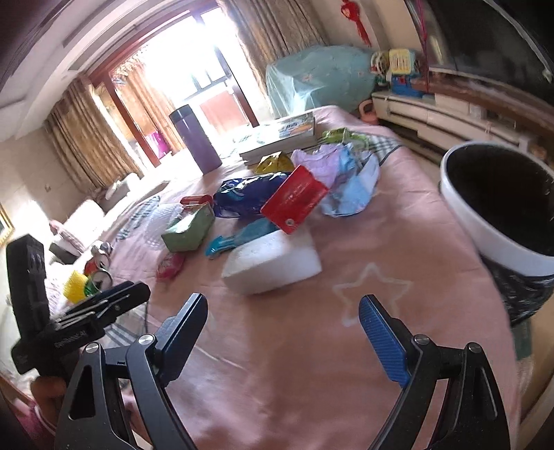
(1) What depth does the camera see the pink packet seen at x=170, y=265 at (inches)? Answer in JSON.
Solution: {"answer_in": 10.1}
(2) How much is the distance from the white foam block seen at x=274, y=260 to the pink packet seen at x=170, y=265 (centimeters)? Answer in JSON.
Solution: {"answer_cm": 17.4}
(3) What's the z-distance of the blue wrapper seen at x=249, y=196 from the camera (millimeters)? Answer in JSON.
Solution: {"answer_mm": 250}
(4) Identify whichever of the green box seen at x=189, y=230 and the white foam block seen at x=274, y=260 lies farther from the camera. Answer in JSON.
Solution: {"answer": "green box"}
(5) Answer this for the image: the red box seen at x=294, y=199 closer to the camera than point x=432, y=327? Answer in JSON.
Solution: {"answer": false}
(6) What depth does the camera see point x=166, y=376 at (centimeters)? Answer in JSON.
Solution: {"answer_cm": 5.9}
